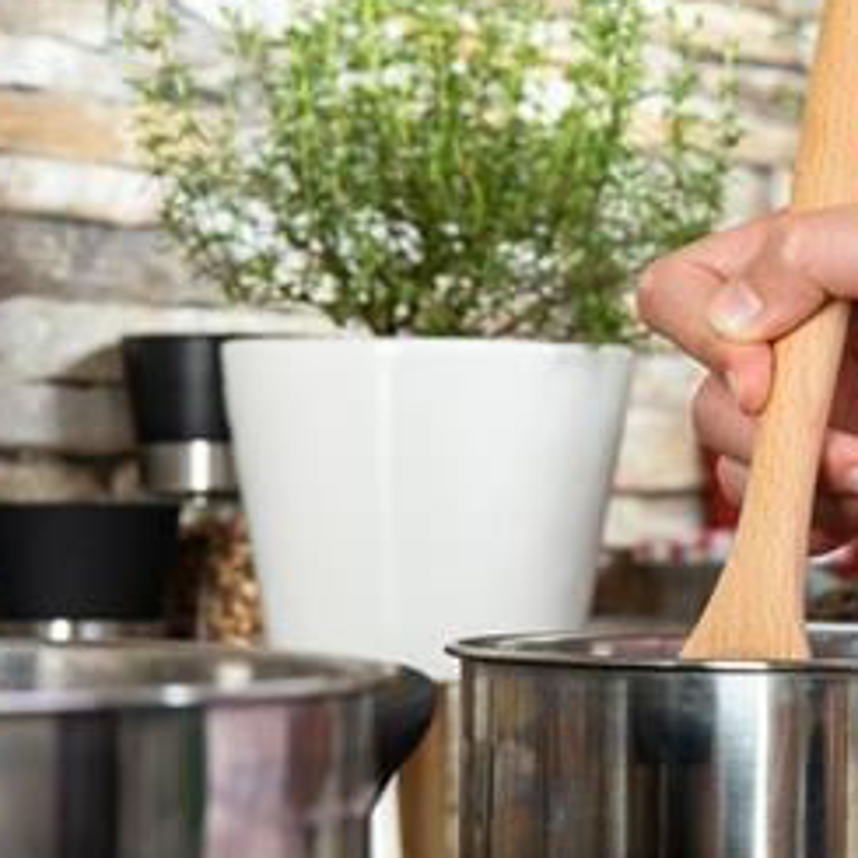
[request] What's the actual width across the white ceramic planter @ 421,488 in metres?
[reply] 0.11 m.
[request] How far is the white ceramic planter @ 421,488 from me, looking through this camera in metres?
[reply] 1.57 m.
